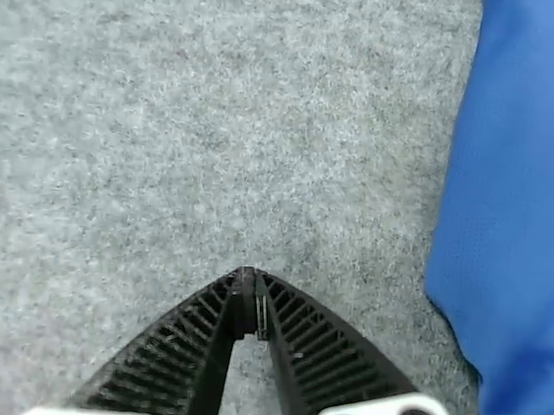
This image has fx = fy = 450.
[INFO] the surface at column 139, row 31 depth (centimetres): 16.9
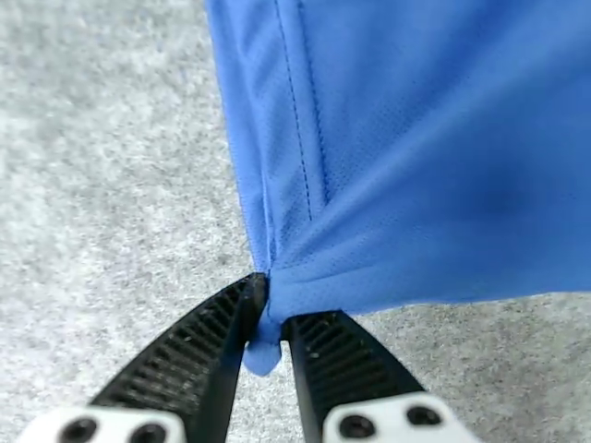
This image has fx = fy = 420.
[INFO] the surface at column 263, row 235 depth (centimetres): 13.2
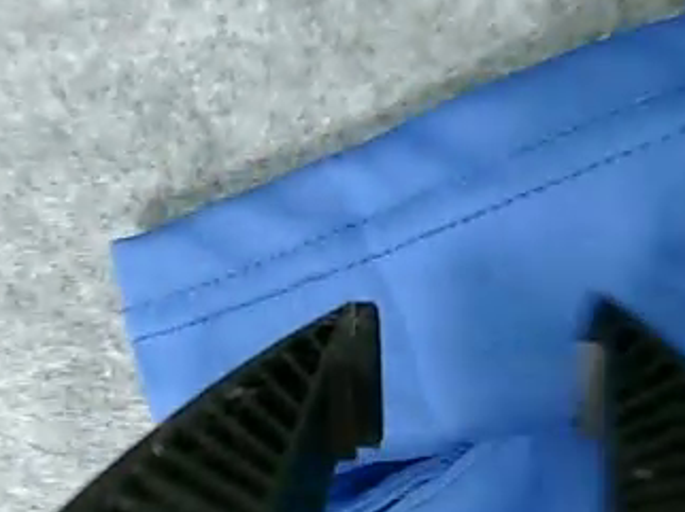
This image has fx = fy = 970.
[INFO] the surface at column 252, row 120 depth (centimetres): 16.2
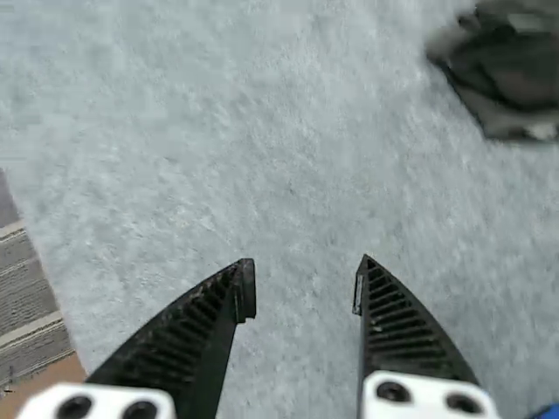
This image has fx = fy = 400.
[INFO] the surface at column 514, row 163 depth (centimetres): 28.8
